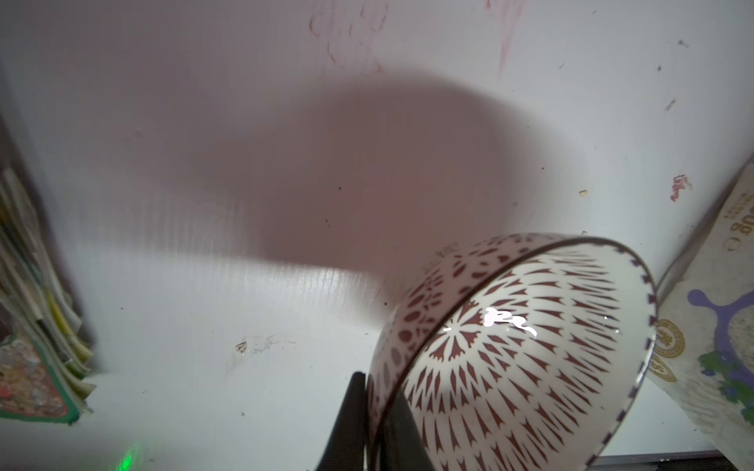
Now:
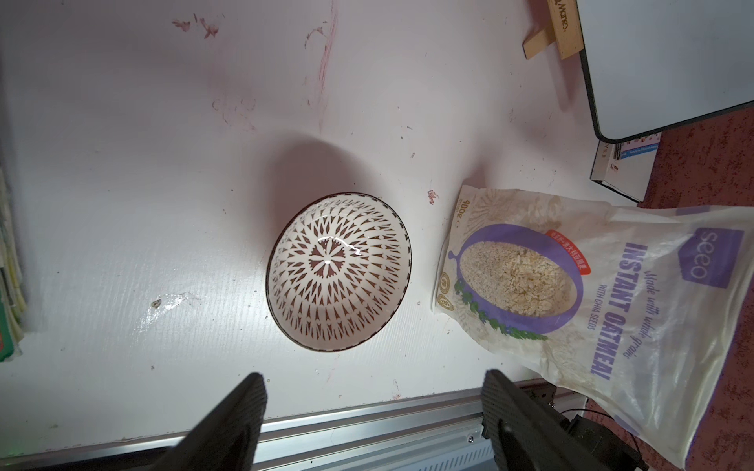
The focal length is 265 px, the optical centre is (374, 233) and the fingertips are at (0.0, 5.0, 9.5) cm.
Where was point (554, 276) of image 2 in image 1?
out of view
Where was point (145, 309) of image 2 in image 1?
[229, 354]
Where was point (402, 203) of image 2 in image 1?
[616, 201]
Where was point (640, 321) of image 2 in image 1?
out of view
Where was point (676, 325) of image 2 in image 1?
out of view
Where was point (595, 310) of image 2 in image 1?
out of view
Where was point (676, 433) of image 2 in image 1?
out of view
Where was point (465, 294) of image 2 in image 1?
[733, 382]
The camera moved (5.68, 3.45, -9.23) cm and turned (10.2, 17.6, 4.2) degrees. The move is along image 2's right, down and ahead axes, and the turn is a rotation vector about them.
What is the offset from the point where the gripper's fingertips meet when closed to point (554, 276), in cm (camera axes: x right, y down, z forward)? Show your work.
In image 1: out of view, so can't triangulate
Depth ≈ 21.0 cm
Right of the camera ≈ 14.3 cm
Down from the camera ≈ 3.1 cm
Offset = (right, down, depth) - fingertips = (14.3, 3.1, 21.0) - (0.0, 5.0, 9.5) = (14.3, -1.9, 11.5) cm
Between the fingers? no
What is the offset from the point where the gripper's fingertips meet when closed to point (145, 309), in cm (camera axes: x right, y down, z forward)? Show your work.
In image 1: (229, 354)
Lens distortion: small
Corrected for the turn = (229, 354) rotated by (-10.2, -17.6, -4.2) degrees = (81, 484)
Parallax in y = 484 - 309 = 175 px
Pixels from centre = 484 - 233 = 251 px
Depth = (focal length * move down - pixels from centre * move ahead) / parallax = (265 * 3.45 - 251 * (-9.23)) / 175 = (914.25 - (-2316.73)) / 175 = 3230.98 / 175 = 18.5 cm
Right of the camera ≈ -16.0 cm
Down from the camera ≈ 5.0 cm
Offset = (right, down, depth) - fingertips = (-16.0, 5.0, 18.5) - (0.0, 5.0, 9.5) = (-16.0, 0.0, 9.0) cm
Between the fingers? no
